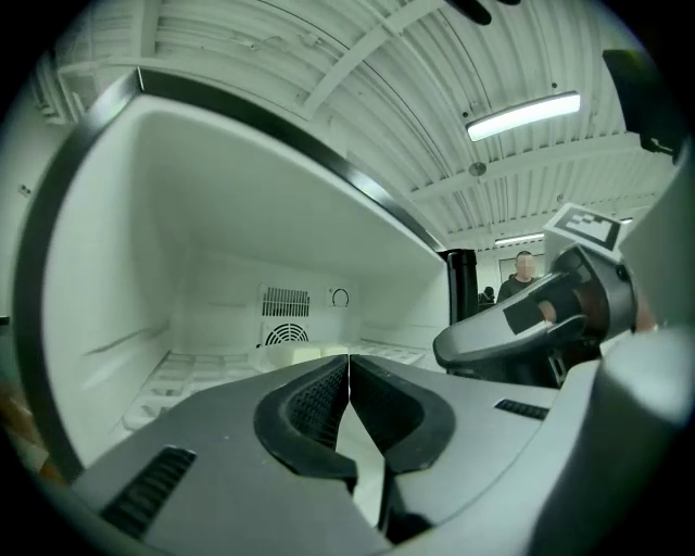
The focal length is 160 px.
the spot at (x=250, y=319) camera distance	244mm
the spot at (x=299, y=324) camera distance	300mm
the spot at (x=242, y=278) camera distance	239mm
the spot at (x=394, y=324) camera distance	335mm
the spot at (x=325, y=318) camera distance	341mm
